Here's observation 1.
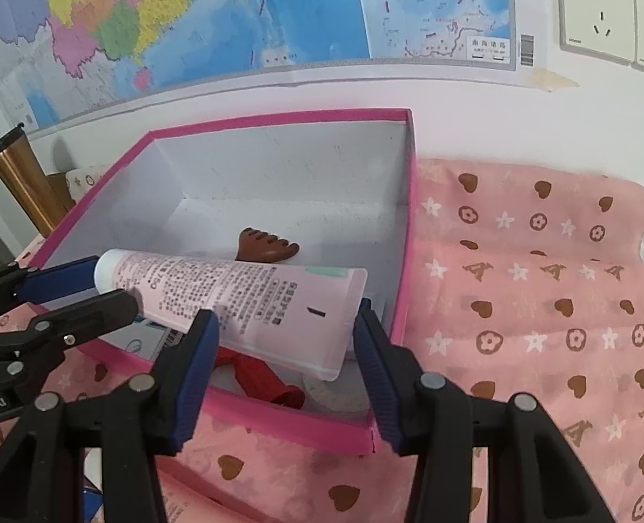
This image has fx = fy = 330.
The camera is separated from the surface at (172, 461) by 19cm.
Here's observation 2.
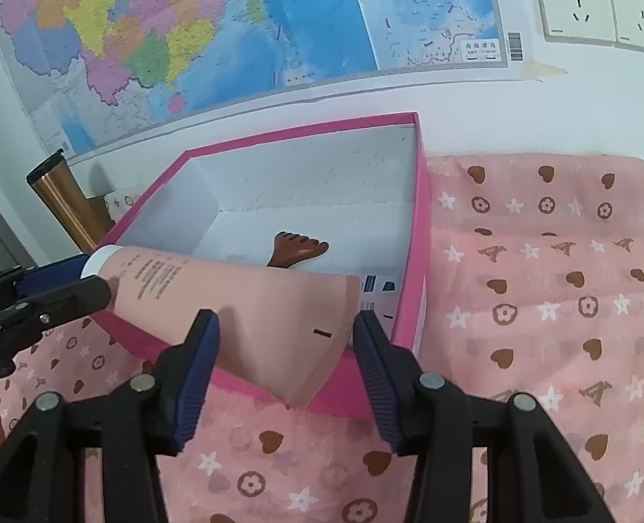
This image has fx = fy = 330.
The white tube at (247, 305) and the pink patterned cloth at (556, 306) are 24cm apart.
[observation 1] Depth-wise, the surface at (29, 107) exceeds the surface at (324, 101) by 10cm.
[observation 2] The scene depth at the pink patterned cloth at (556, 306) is 22cm.
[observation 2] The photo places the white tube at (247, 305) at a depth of 13cm.
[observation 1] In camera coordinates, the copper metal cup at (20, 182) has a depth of 35cm.
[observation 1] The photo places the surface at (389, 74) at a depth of 26cm.
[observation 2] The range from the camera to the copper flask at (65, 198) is 43cm.
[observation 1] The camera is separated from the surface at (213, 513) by 15cm.
